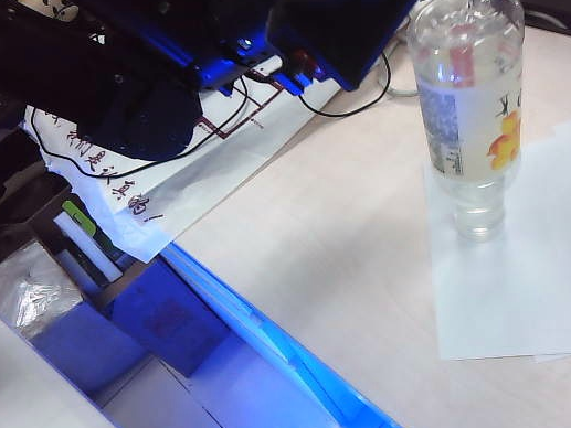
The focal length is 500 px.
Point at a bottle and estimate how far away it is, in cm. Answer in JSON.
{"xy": [466, 34], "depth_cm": 28.3}
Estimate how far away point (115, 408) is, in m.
1.384
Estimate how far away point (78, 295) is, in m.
1.171
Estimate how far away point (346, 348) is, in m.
0.411
